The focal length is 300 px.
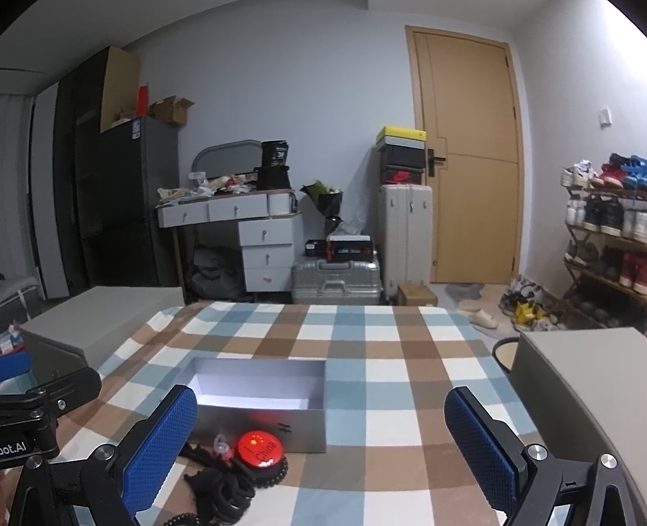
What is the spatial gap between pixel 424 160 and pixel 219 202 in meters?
1.270

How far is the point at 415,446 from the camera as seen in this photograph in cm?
26.7

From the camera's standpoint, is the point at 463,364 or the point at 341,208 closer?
the point at 463,364

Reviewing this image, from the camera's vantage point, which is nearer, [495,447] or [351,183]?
[495,447]

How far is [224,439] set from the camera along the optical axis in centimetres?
26.4

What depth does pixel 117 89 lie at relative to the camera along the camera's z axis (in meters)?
1.757

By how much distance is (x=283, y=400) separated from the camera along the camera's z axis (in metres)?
0.356

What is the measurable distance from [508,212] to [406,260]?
1.115 meters

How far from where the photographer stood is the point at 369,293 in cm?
153.6

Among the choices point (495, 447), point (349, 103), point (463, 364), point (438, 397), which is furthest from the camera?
point (349, 103)

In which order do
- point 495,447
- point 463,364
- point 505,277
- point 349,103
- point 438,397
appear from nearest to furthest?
point 495,447, point 438,397, point 463,364, point 349,103, point 505,277

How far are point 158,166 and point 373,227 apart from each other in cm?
166.9

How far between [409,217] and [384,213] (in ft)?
0.480

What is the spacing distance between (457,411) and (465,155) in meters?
2.303

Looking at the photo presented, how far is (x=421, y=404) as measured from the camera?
336 mm

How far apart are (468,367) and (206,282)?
74.19 inches

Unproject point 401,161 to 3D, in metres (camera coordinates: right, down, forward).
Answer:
(0.466, -0.620, 1.670)

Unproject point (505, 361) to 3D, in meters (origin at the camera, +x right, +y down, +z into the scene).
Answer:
(0.555, 0.279, 0.737)

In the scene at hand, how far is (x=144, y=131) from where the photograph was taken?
65.03 inches

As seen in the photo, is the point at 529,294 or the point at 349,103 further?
the point at 349,103

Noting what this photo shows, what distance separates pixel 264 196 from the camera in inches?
67.17

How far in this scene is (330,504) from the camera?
0.201 metres

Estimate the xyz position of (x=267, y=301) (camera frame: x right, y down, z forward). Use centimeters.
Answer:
(-36.9, 24.9, 192.1)
